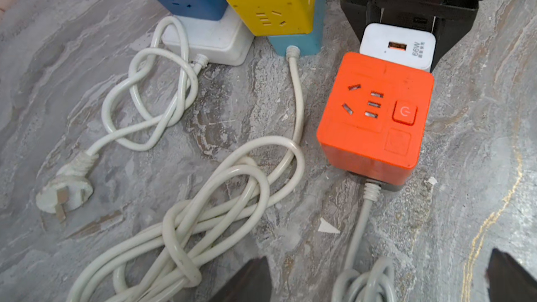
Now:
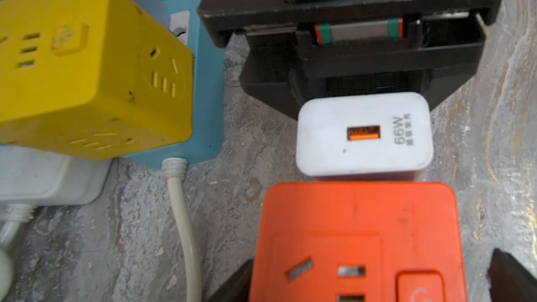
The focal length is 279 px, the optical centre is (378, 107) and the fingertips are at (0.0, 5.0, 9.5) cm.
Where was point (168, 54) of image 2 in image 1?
out of view
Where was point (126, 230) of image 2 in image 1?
[258, 85]
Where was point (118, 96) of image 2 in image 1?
out of view
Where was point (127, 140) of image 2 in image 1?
[282, 23]
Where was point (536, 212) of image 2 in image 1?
[520, 121]
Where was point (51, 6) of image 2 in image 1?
out of view
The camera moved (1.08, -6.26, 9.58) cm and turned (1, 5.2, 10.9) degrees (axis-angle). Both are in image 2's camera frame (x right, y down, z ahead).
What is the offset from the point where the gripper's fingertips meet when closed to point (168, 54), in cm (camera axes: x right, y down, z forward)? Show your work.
Match in image 1: out of view, so can't triangulate
Estimated depth ≈ 15.6 cm
Right of the camera ≈ -11.7 cm
Down from the camera ≈ -2.8 cm
Offset = (right, down, depth) − fingertips = (-11.7, -2.8, 15.6) − (0.0, 5.0, 9.5) = (-11.7, -7.8, 6.1) cm
Is that point where the fingertips would close? no
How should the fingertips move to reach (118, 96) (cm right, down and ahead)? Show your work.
Match in image 1: out of view, so can't triangulate
Estimated depth ≈ 11.9 cm
Right of the camera = (x − centre x) × depth ÷ focal length = (118 − 378) × 11.9 ÷ 279 = -11.1 cm
Down from the camera = (y − centre y) × depth ÷ focal length = (96 − 107) × 11.9 ÷ 279 = -0.5 cm
Offset = (right, down, depth) − fingertips = (-11.1, -0.5, 11.9) − (0.0, 5.0, 9.5) = (-11.1, -5.5, 2.4) cm
Is that point where the fingertips would close? no
